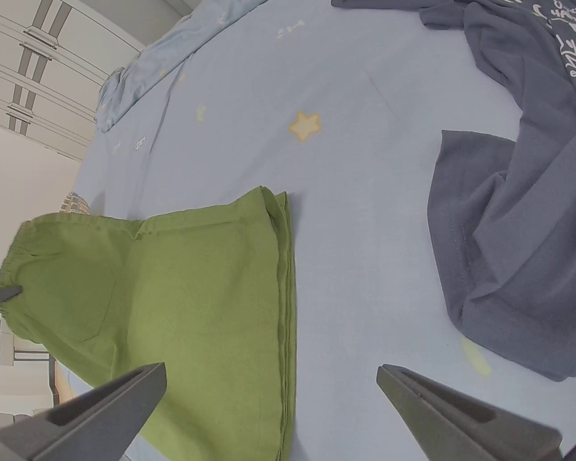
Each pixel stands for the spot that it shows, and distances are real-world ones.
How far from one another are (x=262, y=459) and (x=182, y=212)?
0.275 m

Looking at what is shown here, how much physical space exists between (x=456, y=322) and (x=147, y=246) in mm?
356

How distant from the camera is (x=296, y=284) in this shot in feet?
0.604

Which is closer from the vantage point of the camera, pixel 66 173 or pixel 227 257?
pixel 227 257

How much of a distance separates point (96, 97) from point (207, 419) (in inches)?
74.64

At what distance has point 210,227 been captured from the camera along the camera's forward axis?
24.6cm

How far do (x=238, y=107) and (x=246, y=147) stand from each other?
85 millimetres

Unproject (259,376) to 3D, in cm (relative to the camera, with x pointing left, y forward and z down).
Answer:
(2.2, 16.9, 12.1)

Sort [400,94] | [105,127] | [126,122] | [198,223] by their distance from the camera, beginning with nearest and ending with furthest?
[400,94] → [198,223] → [126,122] → [105,127]

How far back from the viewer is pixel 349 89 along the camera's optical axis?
222mm

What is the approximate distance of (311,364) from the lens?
0.513 feet

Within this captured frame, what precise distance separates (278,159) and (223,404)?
24.6cm

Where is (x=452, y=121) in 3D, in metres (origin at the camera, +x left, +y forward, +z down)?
(-0.135, 0.161, -0.091)

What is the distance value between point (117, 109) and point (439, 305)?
1074 millimetres

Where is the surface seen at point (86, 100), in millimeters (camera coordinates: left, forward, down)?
(1345, 1145, -942)

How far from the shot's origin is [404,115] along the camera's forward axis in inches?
7.24

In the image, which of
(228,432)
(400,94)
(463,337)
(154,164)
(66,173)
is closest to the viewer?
(463,337)

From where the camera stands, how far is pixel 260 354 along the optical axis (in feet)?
0.578

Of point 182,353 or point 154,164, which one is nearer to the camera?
point 182,353

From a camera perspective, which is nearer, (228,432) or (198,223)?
(228,432)

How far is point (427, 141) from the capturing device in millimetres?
168

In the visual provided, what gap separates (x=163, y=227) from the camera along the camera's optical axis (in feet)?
0.942

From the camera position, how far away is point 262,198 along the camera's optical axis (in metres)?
0.201
